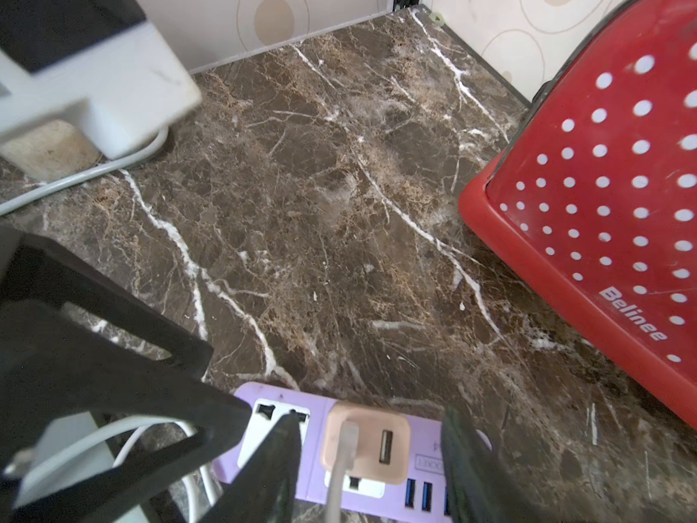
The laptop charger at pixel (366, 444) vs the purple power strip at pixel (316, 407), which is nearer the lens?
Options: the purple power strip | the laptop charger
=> the laptop charger
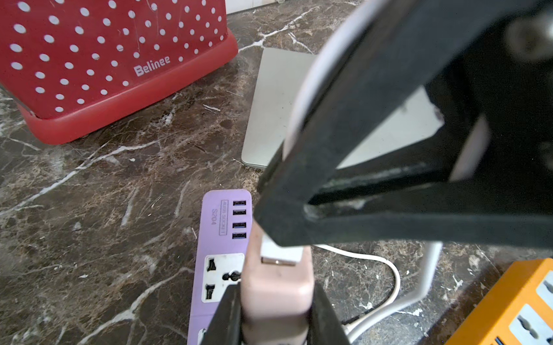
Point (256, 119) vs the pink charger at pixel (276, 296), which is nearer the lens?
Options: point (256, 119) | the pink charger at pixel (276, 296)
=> the pink charger at pixel (276, 296)
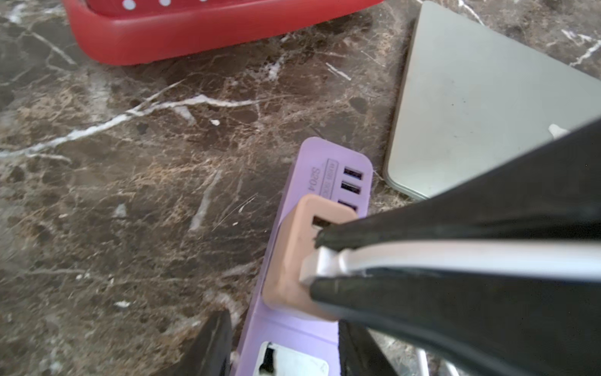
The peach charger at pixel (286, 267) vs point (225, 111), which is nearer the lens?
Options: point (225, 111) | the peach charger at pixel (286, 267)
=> the peach charger at pixel (286, 267)
